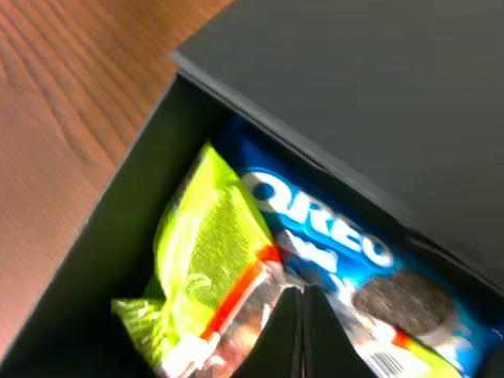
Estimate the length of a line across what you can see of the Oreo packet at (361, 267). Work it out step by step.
Real span ≈ 14.5 cm
Endpoints: (238, 175), (482, 357)
Apparent span = sqrt((482 - 238)^2 + (357 - 175)^2) = 304 px
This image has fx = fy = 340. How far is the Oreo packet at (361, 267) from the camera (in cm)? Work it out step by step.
Depth = focal length * real span / apparent span = 340 * 14.5 / 304 = 16.2 cm
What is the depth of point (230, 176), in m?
0.18
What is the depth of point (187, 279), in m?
0.18
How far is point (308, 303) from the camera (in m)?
0.08
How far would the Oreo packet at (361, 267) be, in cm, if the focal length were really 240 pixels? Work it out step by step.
Depth = focal length * real span / apparent span = 240 * 14.5 / 304 = 11.4 cm
